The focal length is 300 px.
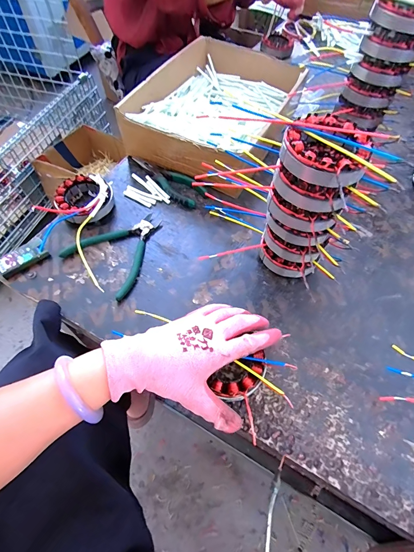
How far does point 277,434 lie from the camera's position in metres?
0.330

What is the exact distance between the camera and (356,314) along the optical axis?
1.356ft

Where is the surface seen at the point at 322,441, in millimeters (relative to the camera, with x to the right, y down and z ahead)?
(125, 179, 327)

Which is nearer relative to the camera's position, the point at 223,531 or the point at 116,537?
the point at 116,537

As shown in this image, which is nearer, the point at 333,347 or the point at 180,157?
the point at 333,347

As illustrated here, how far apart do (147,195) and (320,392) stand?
38.8cm

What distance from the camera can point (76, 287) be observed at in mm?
420

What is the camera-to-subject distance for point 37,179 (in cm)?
98.9

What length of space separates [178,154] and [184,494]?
77.3 centimetres

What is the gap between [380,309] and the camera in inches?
16.51

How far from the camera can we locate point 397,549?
54.8 centimetres

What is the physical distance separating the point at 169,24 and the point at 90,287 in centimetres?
77.3

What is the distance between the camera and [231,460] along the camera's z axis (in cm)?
78.0

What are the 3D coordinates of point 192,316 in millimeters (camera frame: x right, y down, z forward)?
(-16, 45, 334)

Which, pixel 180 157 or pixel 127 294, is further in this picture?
pixel 180 157

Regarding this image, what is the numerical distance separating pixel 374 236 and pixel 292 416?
12.50 inches

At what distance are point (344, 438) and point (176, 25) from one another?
995mm

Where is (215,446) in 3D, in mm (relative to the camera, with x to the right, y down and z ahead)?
(23, 452, 799)

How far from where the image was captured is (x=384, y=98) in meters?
0.492

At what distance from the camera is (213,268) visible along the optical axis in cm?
44.2

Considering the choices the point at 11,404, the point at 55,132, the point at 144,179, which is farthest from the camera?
the point at 55,132

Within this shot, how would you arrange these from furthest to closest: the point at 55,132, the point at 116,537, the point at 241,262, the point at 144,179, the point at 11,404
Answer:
the point at 55,132 > the point at 144,179 > the point at 241,262 > the point at 116,537 > the point at 11,404

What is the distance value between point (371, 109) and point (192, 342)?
1.635 ft
